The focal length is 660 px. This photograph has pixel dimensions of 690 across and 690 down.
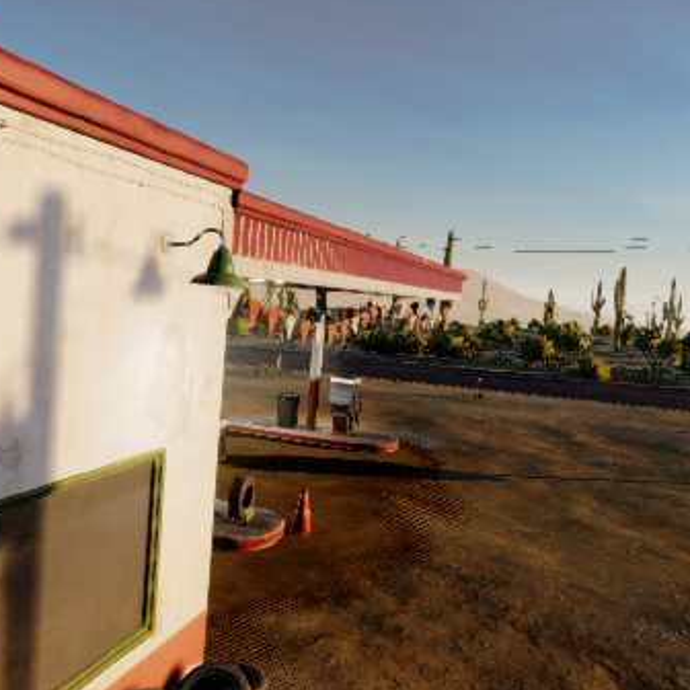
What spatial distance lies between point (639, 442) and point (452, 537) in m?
10.6

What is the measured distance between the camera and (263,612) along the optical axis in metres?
8.08

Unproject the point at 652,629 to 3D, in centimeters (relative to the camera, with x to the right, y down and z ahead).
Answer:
(390, 360, 828)

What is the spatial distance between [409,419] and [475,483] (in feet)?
21.2

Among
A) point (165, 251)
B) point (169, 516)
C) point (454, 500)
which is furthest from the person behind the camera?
point (454, 500)

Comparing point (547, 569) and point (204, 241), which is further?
point (547, 569)

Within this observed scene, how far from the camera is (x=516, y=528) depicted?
11.7 m

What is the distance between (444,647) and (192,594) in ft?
10.1

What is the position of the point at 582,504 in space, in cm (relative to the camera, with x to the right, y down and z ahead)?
(486, 325, 1335)

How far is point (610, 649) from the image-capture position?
7692 mm

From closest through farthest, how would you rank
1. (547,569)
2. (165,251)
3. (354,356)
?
1. (165,251)
2. (547,569)
3. (354,356)

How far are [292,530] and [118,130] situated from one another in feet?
25.7

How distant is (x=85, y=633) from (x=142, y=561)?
710 mm

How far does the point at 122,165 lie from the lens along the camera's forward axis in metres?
4.65

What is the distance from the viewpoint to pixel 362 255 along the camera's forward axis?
392 inches

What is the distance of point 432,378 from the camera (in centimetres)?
2935

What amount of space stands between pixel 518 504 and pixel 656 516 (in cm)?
265

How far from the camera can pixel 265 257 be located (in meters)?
6.94

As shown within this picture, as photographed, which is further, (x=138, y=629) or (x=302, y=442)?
(x=302, y=442)

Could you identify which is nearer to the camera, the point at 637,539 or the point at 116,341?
the point at 116,341

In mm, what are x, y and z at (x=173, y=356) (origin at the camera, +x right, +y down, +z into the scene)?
(-1414, 92, 5487)

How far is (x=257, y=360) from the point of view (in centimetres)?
3250

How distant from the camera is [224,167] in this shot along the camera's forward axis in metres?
5.77
